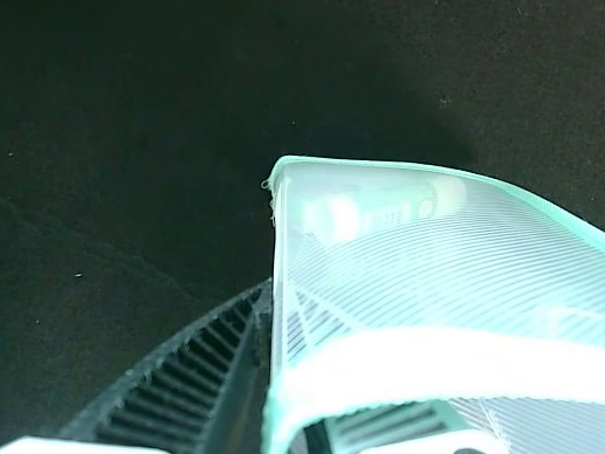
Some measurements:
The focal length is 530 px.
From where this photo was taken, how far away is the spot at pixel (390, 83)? Approximately 21.4 cm.
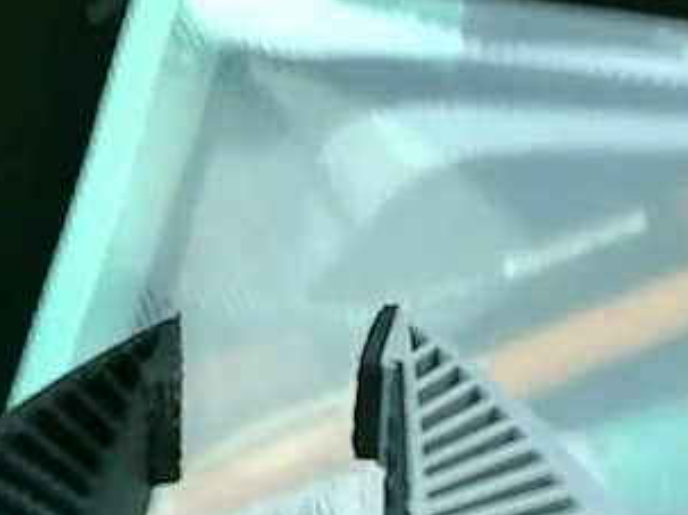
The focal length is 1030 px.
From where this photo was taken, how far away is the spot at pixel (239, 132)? Approximately 20.1 cm.
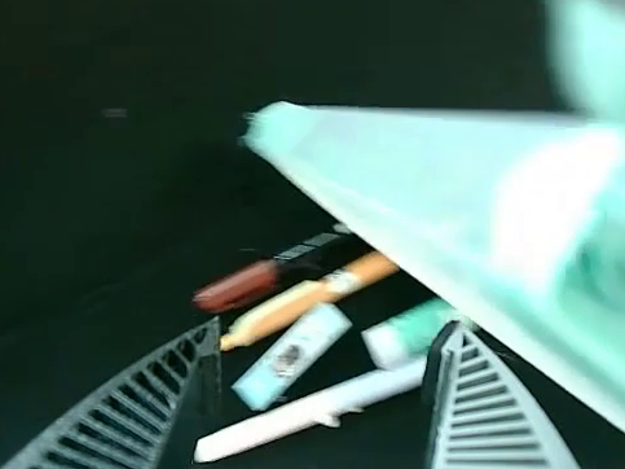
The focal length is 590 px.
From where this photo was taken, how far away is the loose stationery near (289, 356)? Approximately 28.6 cm.
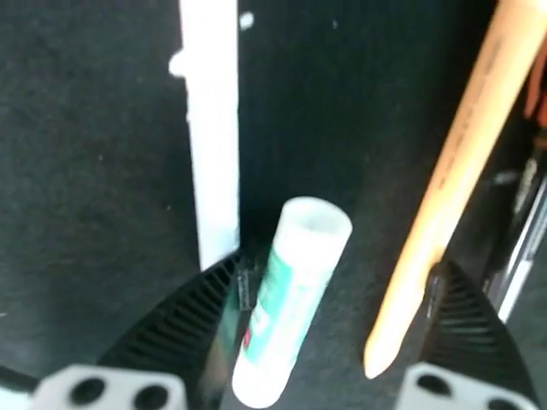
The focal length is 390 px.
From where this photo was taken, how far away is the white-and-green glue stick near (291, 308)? Approximately 13.3 cm.
